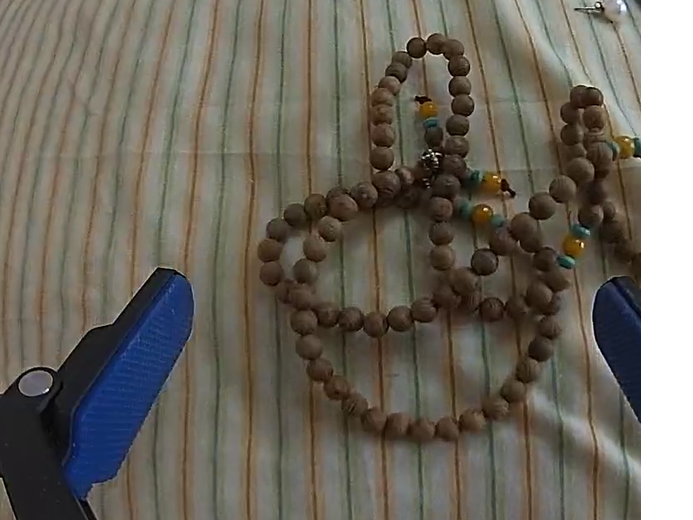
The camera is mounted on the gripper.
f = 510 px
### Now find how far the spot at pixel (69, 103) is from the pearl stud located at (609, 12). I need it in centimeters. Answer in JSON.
{"result_cm": 20.1}

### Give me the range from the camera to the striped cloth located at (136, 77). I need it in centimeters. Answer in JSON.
{"result_cm": 16.8}

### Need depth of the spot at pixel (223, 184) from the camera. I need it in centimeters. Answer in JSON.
{"result_cm": 15.3}

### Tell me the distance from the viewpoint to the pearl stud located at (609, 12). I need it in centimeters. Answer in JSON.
{"result_cm": 14.0}

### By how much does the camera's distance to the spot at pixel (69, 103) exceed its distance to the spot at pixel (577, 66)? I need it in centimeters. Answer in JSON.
{"result_cm": 3.2}

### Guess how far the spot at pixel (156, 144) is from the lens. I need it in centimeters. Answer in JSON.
{"result_cm": 16.0}

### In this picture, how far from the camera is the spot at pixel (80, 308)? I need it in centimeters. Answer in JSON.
{"result_cm": 15.3}

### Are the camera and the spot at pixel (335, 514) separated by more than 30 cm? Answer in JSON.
{"result": false}

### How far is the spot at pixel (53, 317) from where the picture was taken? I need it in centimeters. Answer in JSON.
{"result_cm": 15.4}

